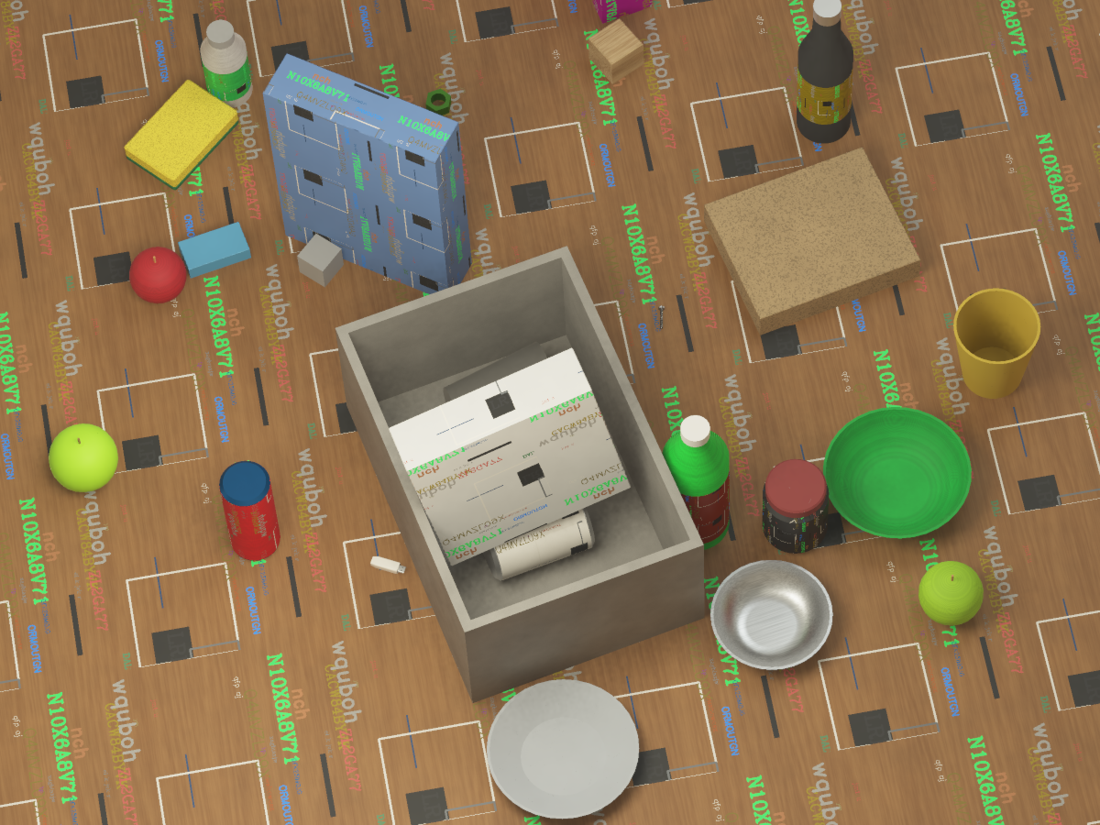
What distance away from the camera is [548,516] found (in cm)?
492.6

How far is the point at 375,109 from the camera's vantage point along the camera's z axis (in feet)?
16.22

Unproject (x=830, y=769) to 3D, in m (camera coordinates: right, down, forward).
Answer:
(0.289, 0.367, 4.892)

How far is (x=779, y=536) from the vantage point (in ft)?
16.34

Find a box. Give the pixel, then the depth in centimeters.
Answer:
(811, 240), 514.8 centimeters

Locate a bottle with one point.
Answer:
(701, 477)

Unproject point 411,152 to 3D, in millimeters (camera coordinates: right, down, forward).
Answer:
(-144, -269, 4917)

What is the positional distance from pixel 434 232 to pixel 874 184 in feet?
1.63

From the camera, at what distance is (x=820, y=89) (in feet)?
16.90

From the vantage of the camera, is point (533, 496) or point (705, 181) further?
point (705, 181)

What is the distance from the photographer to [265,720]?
493.9 cm

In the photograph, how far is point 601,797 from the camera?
15.966ft

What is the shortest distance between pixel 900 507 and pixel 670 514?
0.28m

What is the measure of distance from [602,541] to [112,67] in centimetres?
81.5

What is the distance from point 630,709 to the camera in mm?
4932

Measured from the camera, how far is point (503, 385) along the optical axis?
4.82 m

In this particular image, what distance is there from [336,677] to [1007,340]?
808 mm
